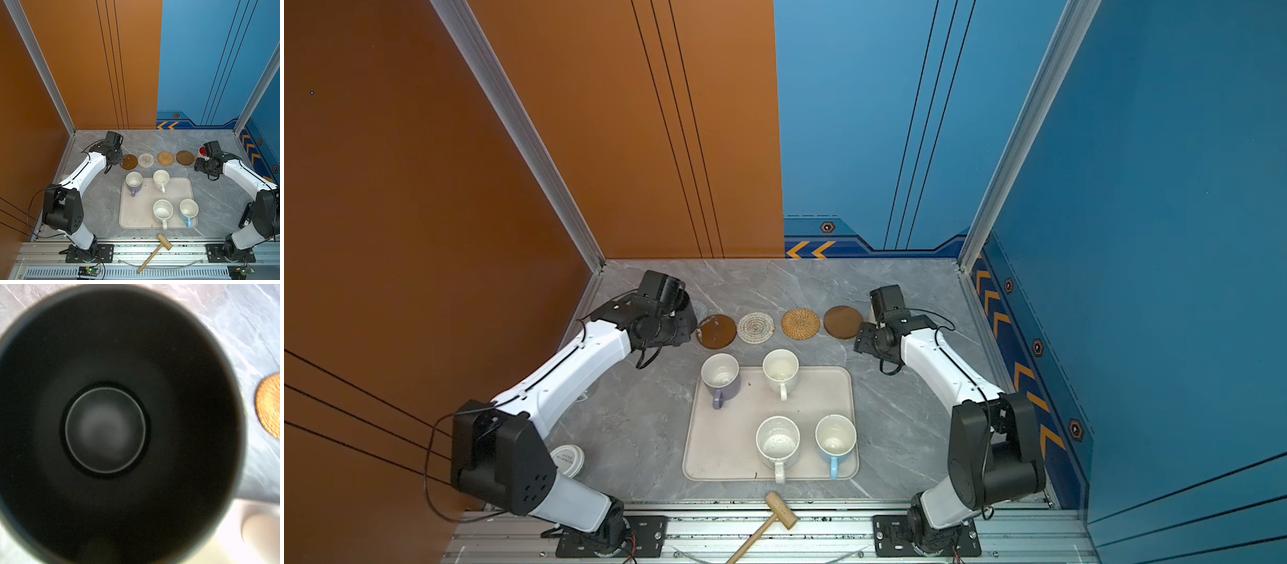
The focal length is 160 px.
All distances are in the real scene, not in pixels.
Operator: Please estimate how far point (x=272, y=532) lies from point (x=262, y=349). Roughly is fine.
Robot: 266 mm or so.
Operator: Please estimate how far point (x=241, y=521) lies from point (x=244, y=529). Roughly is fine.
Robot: 10 mm or so.
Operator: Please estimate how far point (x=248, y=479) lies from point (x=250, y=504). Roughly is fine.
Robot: 33 mm or so.
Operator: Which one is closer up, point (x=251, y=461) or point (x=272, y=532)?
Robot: It looks like point (x=272, y=532) is nearer.
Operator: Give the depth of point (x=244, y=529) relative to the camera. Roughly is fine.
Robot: Maybe 272 mm.
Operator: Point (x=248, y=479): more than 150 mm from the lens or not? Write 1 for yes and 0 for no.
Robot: 1
